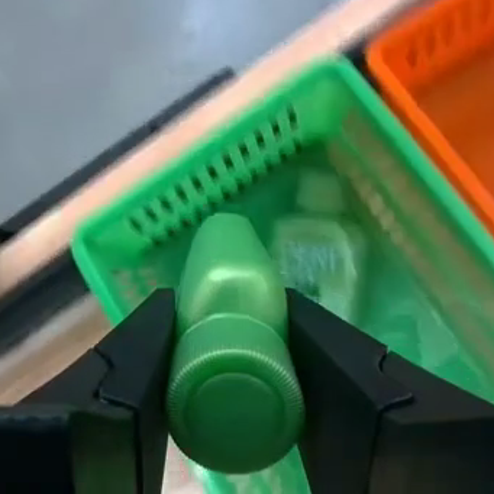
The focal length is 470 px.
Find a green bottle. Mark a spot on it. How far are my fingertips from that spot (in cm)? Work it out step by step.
Where the fingertips would meet: at (226, 320), depth ≈ 11.0 cm
Green bottle: at (235, 407), depth ≈ 7.1 cm
Ahead = object depth − fingertip depth = 7.1 − 11.0 = -3.9 cm
Right of the fingertips ≈ -0.2 cm
Down from the fingertips ≈ 0.7 cm
Total distance = √(ahead² + right² + down²) = √((-3.9)² + (-0.2)² + 0.7²) = 4.0 cm
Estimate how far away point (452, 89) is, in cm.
19.3
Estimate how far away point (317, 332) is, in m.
0.08
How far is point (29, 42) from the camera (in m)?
1.24
